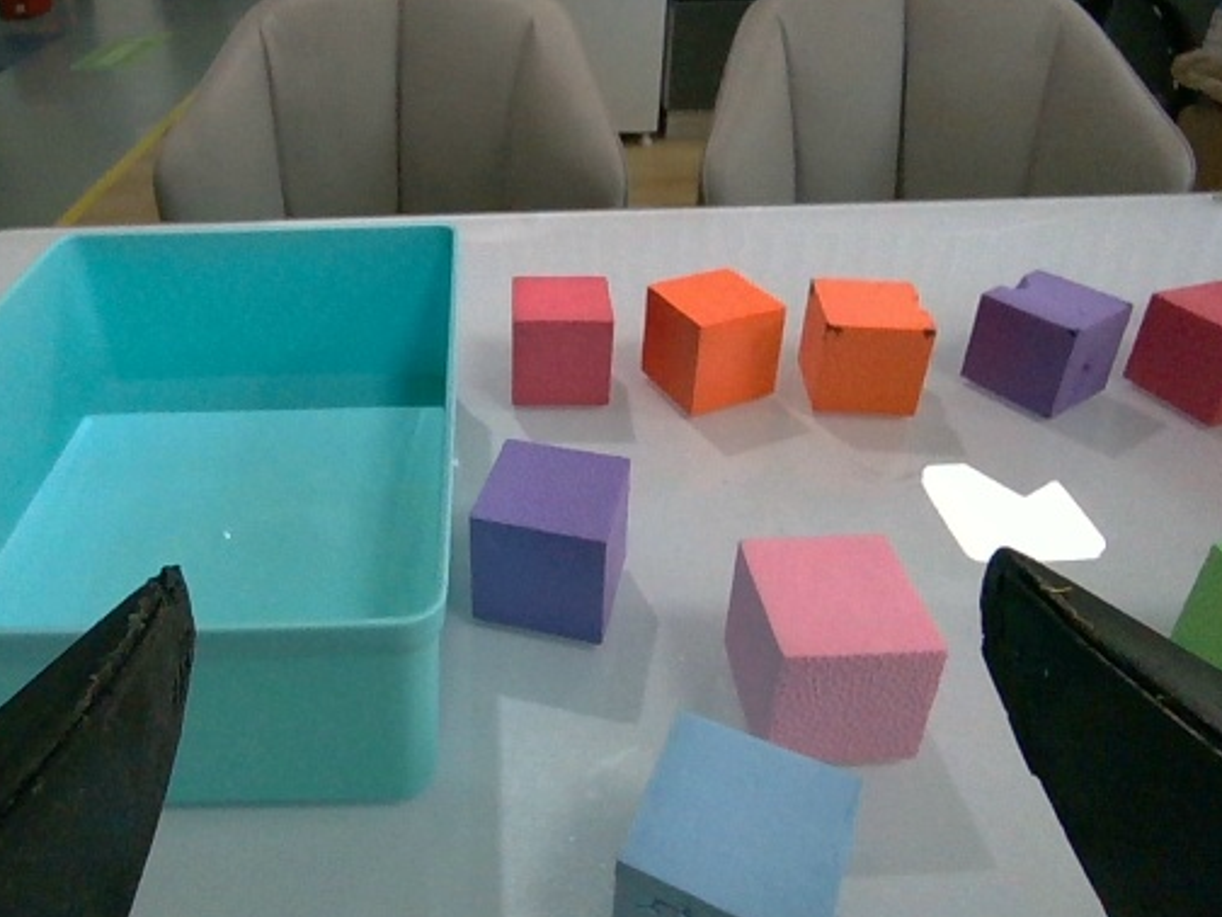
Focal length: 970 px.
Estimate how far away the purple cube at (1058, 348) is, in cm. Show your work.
True size ≈ 8.1 cm
Edge pixels: (976, 321), (1111, 366)
Size in the image = √((1111 − 976)² + (366 − 321)²) = 142 px
Distance from the camera = focal length × true size / size in the image = 970 × 8.1 / 142 = 55.3 cm
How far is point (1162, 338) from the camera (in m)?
0.567
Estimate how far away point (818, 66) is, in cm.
100.6
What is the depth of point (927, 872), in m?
0.335
